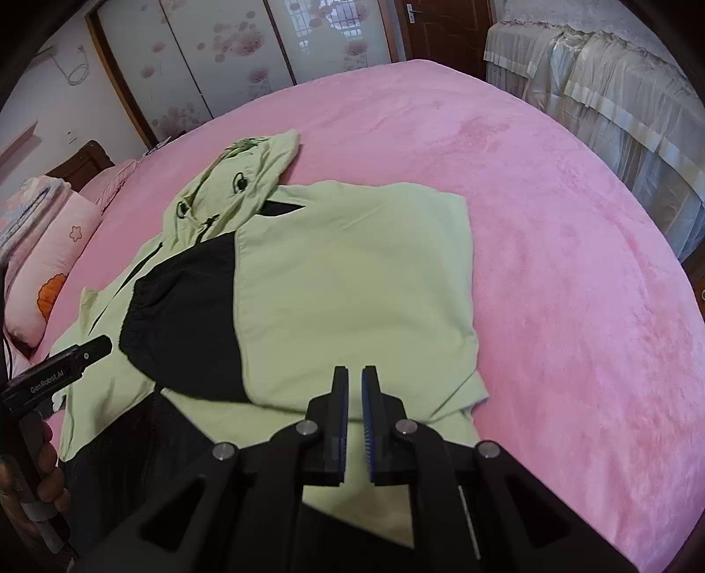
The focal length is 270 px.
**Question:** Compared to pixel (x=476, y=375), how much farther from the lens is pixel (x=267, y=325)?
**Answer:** ~5.8 cm

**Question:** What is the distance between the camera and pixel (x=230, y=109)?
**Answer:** ~146.9 cm

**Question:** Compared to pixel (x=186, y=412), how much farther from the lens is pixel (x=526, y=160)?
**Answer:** ~8.4 cm

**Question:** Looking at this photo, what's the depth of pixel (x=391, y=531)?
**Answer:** ~10.7 cm

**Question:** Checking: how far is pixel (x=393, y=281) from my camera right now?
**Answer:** ~19.2 cm

